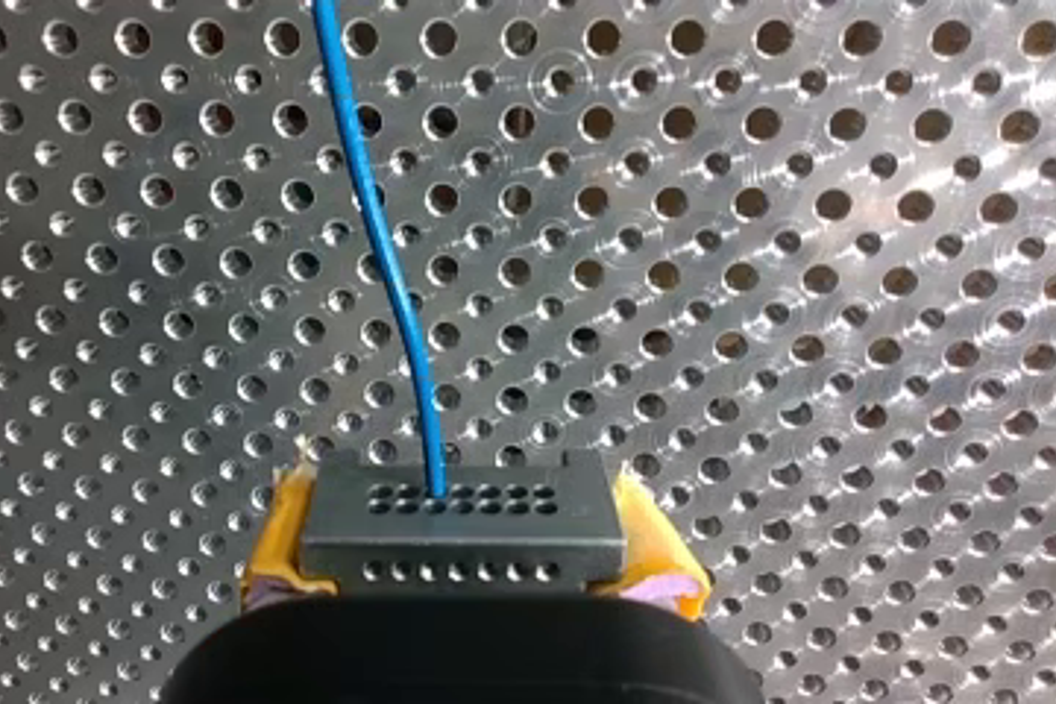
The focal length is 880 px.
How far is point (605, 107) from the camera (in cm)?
22.3
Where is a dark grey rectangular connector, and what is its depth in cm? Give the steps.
Pixel: (520, 535)
Endpoints: (306, 523), (617, 523)
Apparent size = 617 - 306 = 311 px
Real size ≈ 3.9 cm
Distance = focal length × real size / apparent size = 880 × 3.9 / 311 = 11.0 cm
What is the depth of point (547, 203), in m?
0.236
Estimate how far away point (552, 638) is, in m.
0.080
